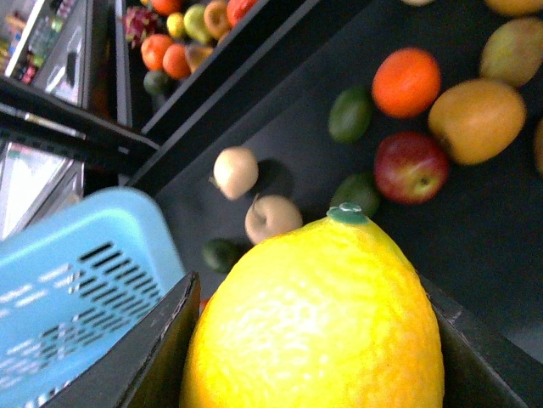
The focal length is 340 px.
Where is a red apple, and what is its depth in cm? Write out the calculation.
Position in the image: (411, 165)
Endpoints: (411, 131), (411, 204)
Span in pixels = 204 - 131 = 73 px
True span ≈ 8.4 cm
Distance from the camera = focal length · true span / span in pixels = 340 · 8.4 / 73 = 39.1 cm
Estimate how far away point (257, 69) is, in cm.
59.4
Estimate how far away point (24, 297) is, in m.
0.235
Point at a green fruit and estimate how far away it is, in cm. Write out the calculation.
Position in the image: (349, 112)
Endpoints: (344, 143), (356, 86)
Span in pixels = √((356 - 344)² + (143 - 86)²) = 58 px
True span ≈ 8.3 cm
Distance from the camera = focal length · true span / span in pixels = 340 · 8.3 / 58 = 48.7 cm
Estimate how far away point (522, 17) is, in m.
0.386
